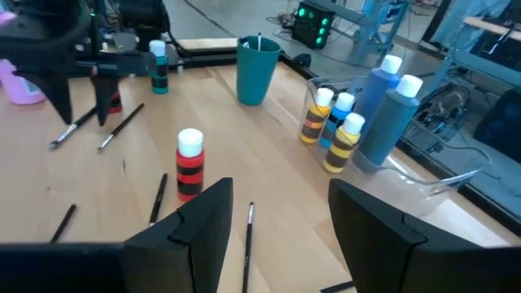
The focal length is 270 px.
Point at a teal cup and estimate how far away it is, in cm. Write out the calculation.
Position in the image: (257, 60)
Opposite edges: (237, 70), (274, 71)
Apparent span = sqrt((274 - 237)^2 + (71 - 70)^2) = 37 px
Actual span: about 7.2 cm
Depth = focal length * actual span / apparent span = 270 * 7.2 / 37 = 52.5 cm
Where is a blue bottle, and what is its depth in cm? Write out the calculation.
Position in the image: (343, 107)
Opposite edges: (323, 146), (349, 94)
Apparent span = sqrt((349 - 323)^2 + (146 - 94)^2) = 58 px
Actual span: about 10.3 cm
Depth = focal length * actual span / apparent span = 270 * 10.3 / 58 = 47.9 cm
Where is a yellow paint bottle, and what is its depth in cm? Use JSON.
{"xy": [346, 138], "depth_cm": 39.2}
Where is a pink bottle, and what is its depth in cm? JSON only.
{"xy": [24, 94], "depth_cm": 43.1}
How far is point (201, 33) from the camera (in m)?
3.184
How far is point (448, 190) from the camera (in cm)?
34.3
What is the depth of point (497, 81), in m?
2.505
